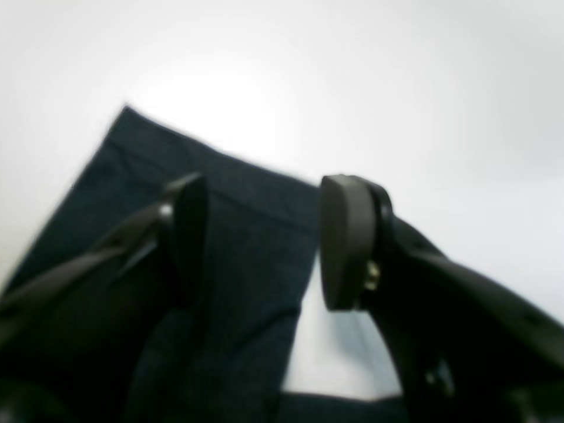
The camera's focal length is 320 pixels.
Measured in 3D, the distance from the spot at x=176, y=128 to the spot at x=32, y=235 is 0.079 m.
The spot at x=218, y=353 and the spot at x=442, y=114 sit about 0.147 m from each other.
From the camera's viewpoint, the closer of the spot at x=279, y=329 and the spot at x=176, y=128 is the spot at x=279, y=329.
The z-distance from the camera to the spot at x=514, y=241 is 0.140 m.
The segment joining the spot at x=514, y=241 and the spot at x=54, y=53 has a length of 0.237 m.
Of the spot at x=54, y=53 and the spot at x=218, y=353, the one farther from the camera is the spot at x=54, y=53.
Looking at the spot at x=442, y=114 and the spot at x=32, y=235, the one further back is the spot at x=442, y=114.
